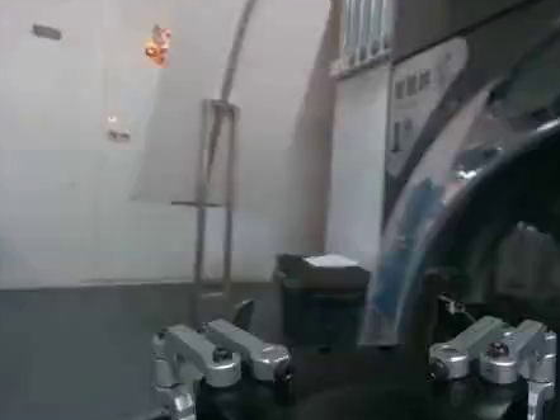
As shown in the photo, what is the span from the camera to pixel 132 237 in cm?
323.7

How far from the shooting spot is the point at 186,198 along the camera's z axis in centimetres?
156.4

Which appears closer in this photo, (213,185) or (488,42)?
(488,42)

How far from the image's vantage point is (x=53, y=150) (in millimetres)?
3021

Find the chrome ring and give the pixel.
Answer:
(427, 207)

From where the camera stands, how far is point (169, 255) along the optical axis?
3353 millimetres

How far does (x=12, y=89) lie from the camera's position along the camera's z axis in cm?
291.8

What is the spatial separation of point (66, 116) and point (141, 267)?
3.851 ft

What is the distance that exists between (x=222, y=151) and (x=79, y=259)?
200.1cm

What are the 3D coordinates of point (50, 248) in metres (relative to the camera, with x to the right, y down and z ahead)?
(-1.548, 0.258, 3.037)

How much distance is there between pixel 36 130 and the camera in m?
2.978

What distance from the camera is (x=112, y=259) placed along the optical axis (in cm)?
319.5

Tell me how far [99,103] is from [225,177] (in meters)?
1.940

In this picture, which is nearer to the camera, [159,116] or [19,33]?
[159,116]

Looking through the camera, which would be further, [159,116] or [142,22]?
[142,22]

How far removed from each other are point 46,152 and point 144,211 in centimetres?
72.9

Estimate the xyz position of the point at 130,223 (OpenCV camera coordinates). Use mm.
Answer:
(-1088, 102, 3230)

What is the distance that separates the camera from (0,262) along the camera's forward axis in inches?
115.19
